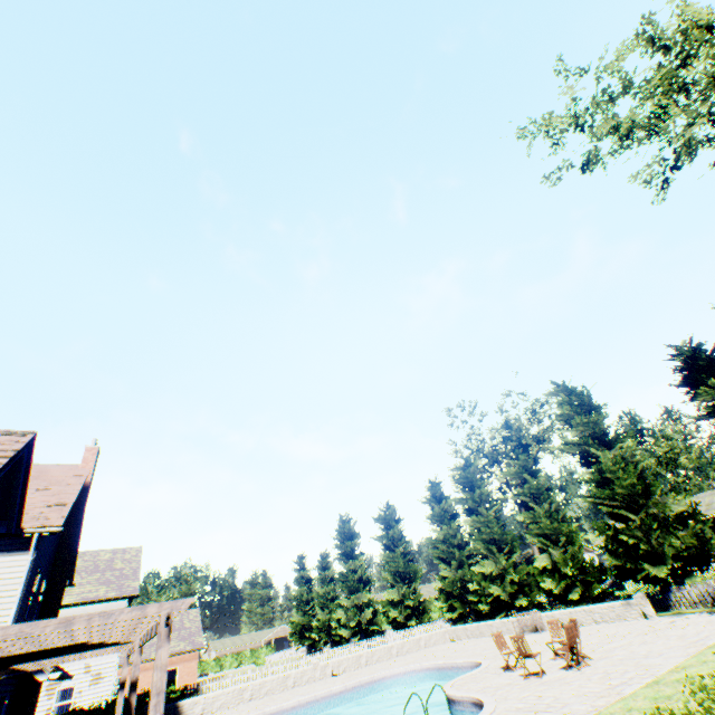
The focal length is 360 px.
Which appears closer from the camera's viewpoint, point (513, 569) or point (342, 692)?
point (342, 692)

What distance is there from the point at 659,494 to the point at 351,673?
2106cm

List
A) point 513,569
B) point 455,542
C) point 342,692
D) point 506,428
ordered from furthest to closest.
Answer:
1. point 506,428
2. point 455,542
3. point 513,569
4. point 342,692

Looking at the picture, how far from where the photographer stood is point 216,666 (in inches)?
2889

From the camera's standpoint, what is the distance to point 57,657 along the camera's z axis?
341 inches

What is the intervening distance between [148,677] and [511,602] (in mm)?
39140

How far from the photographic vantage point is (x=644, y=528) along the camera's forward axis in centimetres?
1947

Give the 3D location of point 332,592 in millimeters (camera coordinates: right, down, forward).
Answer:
(-3190, 29848, 45375)

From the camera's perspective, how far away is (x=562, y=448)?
78.5 ft

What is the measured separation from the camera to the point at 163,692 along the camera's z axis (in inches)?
187

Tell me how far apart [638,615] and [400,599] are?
21.3m

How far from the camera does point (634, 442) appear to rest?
2141 centimetres

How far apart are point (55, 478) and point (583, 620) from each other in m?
27.7

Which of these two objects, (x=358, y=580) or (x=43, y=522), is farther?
(x=358, y=580)

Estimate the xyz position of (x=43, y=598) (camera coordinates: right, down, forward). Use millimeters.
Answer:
(-12515, 9581, 14227)

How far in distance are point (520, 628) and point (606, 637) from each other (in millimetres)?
8323

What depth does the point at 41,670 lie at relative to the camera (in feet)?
34.5

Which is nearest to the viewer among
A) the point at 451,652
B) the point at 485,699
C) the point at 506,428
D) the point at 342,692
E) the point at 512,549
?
the point at 485,699

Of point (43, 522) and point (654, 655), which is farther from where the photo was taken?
point (43, 522)

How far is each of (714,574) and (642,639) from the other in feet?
95.0

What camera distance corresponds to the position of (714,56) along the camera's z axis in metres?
10.3

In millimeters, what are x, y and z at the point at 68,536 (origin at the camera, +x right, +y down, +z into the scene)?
(-12988, 8064, 16078)

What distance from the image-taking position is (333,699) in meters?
17.5
